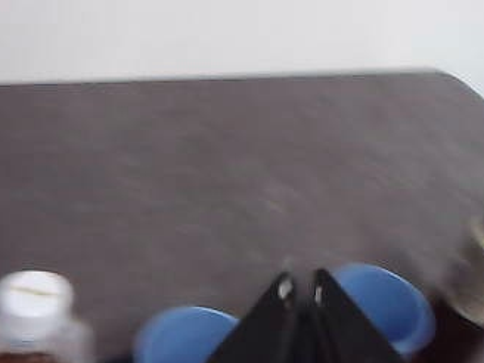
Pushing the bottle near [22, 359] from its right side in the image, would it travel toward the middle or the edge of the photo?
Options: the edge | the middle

the edge

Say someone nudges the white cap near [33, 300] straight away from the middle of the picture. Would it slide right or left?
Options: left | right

left

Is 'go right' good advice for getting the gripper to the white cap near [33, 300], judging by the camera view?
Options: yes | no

no

